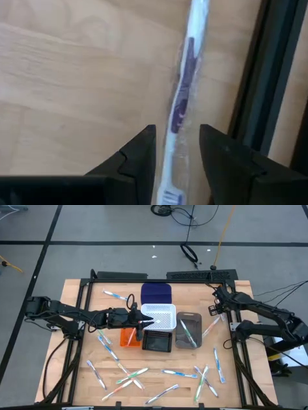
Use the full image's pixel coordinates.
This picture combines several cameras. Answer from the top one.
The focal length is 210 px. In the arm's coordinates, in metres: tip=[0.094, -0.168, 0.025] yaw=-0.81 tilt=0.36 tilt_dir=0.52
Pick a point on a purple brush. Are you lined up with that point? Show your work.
Purple brush: at (183, 76)
Where the gripper would land: (168, 124)
Gap right in the picture ~ 0.009 m
Gap up in the picture ~ 0.031 m
Picture right, in the arm's axes = (cos(yaw), sin(yaw)) = (cos(-0.81), sin(-0.81)) = (0.689, -0.724)
Picture up, in the arm's axes = (-sin(yaw), cos(yaw)) = (0.724, 0.689)
Move = gap right * picture right + gap up * picture up = 0.009 * (0.689, -0.724) + 0.031 * (0.724, 0.689) = (0.029, 0.015) m
Goal = tip + move = (0.094, -0.168) + (0.029, 0.015) = (0.123, -0.153) m
Length of the move = sqrt(0.029**2 + 0.015**2) = 0.033 m
Lined up (within 0.02 m)? 0.033 >= 0.02, so no
